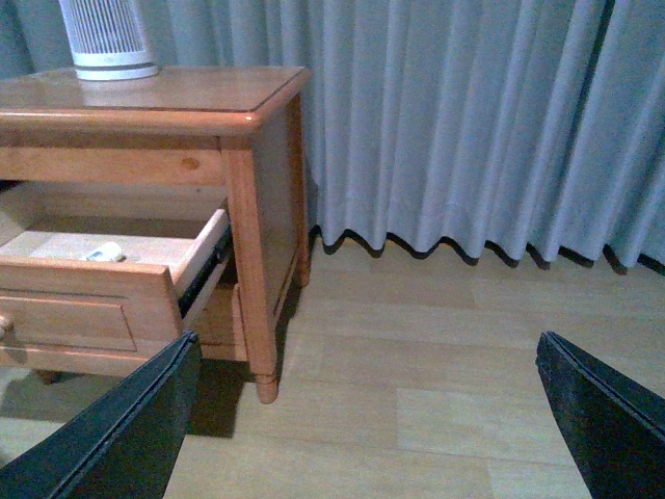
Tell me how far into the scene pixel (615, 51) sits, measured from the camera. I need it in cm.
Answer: 80.8
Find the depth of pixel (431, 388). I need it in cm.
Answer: 75.4
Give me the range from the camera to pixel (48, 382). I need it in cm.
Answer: 75.3
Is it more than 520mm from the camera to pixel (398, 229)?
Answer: Yes.
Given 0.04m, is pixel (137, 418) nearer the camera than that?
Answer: No.
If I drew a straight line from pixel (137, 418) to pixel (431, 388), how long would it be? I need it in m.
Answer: 0.746
